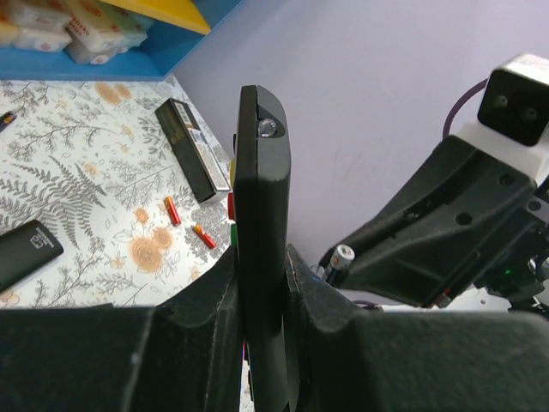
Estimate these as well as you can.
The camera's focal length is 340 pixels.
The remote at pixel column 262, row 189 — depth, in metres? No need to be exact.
Approximately 0.07 m.
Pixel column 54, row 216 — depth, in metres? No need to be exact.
Approximately 0.33 m.
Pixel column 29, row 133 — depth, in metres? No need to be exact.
Approximately 0.35 m.
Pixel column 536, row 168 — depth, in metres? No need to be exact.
Approximately 0.19 m.
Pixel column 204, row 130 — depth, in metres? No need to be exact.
Approximately 0.70 m.
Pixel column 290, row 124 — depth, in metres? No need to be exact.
Approximately 0.72 m.
